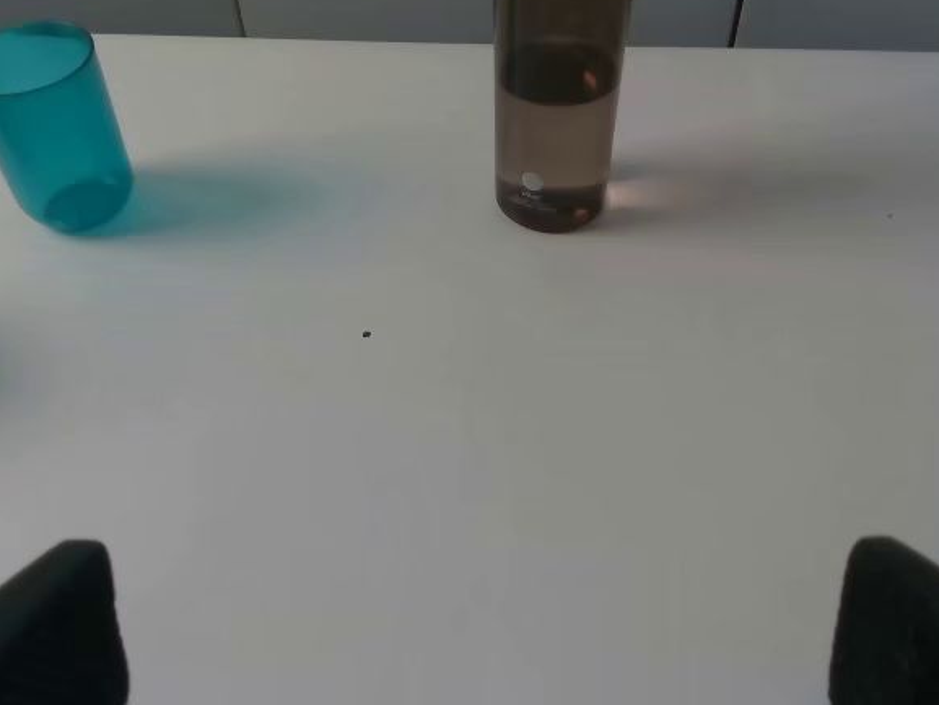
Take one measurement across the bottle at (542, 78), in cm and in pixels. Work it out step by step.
Real size ≈ 6.1 cm
Opposite edges: (495, 78), (620, 78)
Size in the image = 620 − 495 = 125 px
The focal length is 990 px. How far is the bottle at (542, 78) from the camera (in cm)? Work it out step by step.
Depth = focal length × real size / size in the image = 990 × 6.1 / 125 = 48.3 cm
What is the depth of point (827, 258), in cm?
52.6
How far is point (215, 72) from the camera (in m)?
0.649
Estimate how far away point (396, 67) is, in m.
0.652
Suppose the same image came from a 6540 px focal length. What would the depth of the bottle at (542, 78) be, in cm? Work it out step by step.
Depth = focal length × real size / size in the image = 6540 × 6.1 / 125 = 319.2 cm
